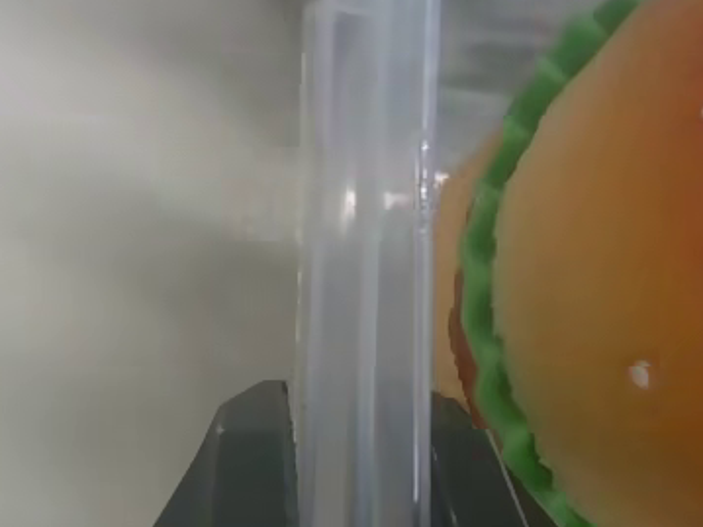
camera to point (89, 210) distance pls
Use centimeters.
15.9 centimeters
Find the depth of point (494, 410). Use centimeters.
10.2 centimeters
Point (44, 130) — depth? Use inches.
6.4 inches
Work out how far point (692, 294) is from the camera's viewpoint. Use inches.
2.9 inches
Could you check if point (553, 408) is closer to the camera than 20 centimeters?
yes
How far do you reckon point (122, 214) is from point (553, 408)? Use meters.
0.105 meters
